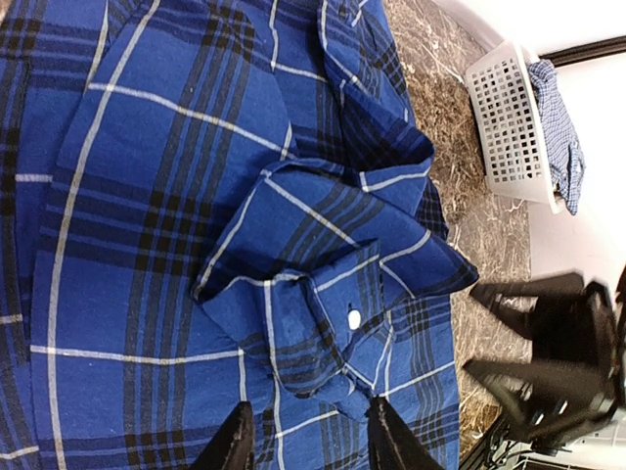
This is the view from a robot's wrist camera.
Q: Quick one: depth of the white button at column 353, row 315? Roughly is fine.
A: 215 millimeters
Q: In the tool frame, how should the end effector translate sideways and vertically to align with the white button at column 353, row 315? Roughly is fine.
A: right 29 millimeters, down 48 millimeters
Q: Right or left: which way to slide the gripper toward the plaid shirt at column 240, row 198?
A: left
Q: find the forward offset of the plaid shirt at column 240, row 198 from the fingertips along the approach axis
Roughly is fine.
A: 105 millimeters
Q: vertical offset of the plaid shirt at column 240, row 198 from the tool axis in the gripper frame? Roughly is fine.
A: up 34 millimeters
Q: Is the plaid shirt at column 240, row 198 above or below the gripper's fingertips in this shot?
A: above
